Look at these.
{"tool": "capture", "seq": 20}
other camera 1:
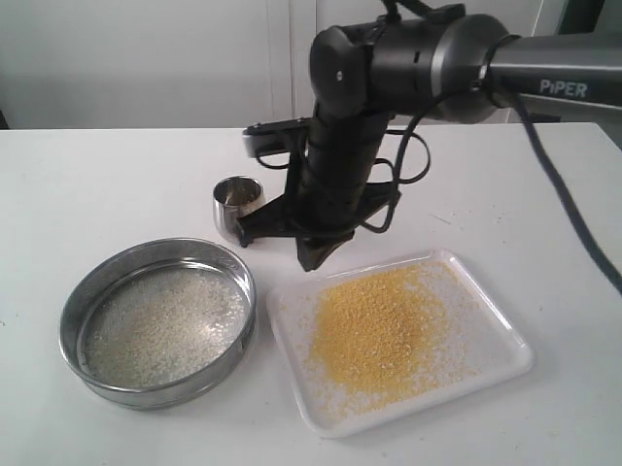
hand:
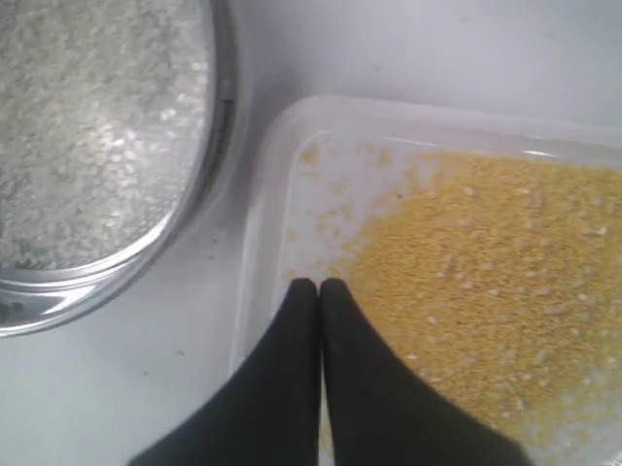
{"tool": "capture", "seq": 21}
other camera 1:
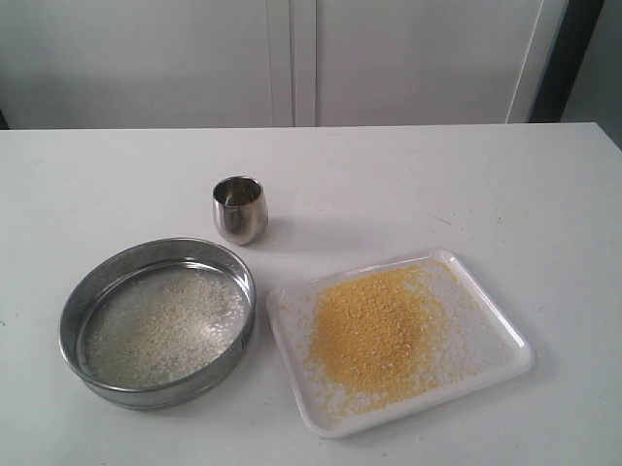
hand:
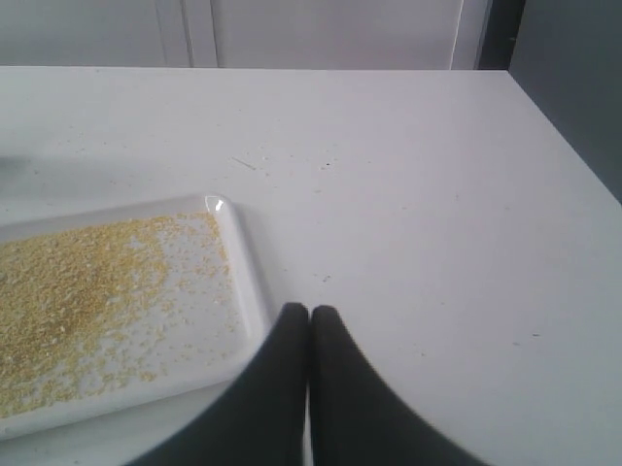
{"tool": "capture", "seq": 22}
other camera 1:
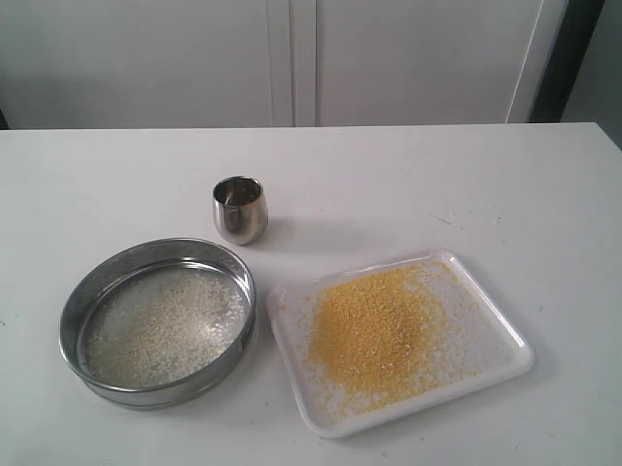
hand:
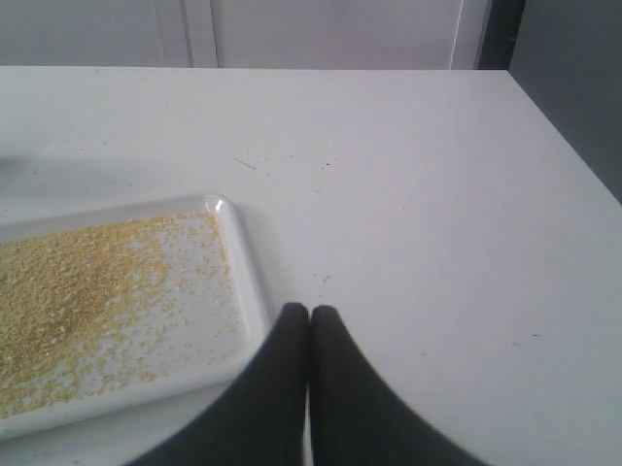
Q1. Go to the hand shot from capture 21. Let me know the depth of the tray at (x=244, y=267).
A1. approximately 349 mm

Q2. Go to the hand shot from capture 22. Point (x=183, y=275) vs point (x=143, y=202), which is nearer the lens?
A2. point (x=183, y=275)

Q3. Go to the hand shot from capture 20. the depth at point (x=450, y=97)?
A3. approximately 195 mm

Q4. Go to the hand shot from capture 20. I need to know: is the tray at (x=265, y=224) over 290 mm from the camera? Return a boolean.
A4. false

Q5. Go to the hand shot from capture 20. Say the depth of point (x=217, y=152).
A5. approximately 199 mm

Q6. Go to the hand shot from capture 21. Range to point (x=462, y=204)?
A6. approximately 419 mm

